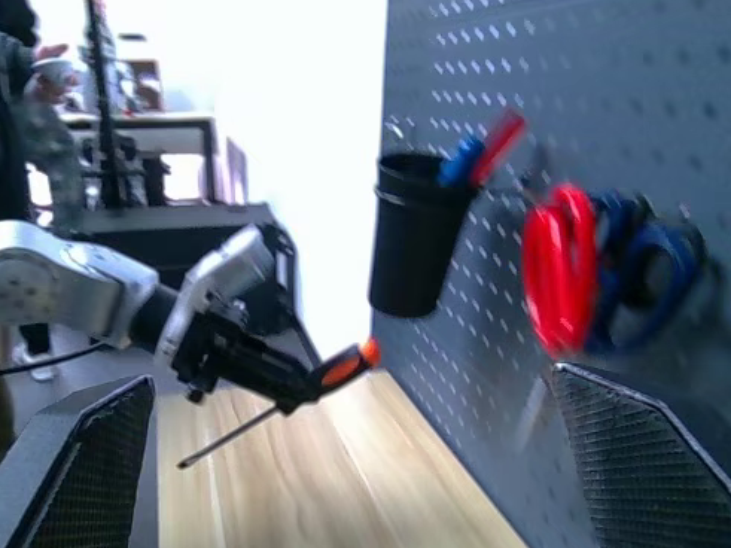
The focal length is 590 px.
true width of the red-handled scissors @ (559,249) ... 4.0 cm
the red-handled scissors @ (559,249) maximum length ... 8.8 cm
